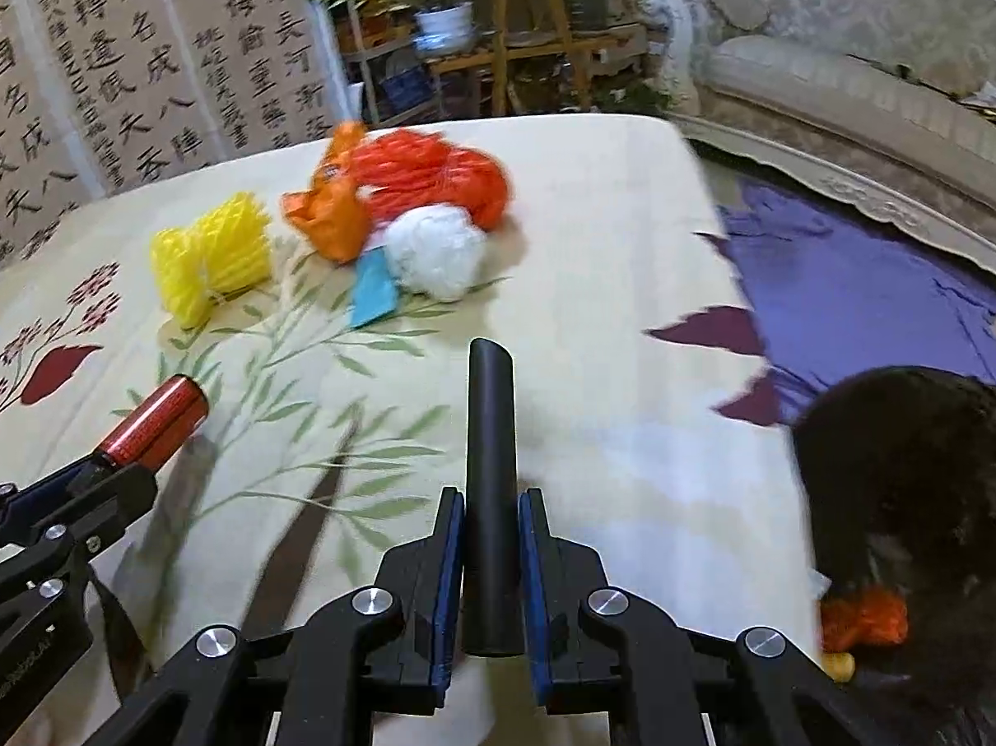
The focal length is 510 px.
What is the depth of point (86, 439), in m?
0.199
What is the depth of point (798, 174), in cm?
128.5
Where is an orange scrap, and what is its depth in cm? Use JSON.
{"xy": [867, 619], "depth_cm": 27.3}
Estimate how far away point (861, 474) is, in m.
0.272
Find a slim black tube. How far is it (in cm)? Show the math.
Position in the image: (490, 474)
Endpoints: (465, 499), (518, 496)
Apparent span = √((518 - 465)² + (499 - 496)²) = 53 px
True span ≈ 1.3 cm
Depth = focal length · true span / apparent span = 510 · 1.3 / 53 = 12.5 cm
